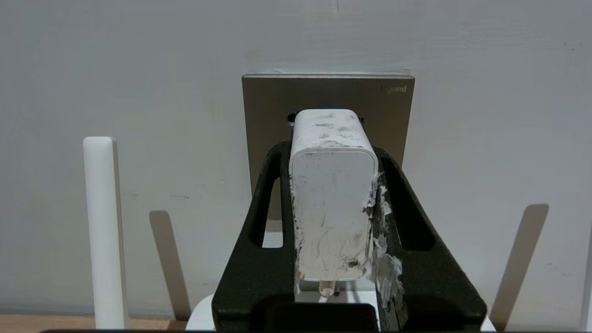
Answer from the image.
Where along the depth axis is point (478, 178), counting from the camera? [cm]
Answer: 20.1
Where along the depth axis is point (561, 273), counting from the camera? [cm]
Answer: 21.8
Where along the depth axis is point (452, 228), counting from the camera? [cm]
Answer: 21.5
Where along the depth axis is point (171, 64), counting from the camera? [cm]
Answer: 19.0
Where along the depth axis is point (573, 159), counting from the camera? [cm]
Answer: 19.1
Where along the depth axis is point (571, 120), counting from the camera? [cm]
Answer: 18.3
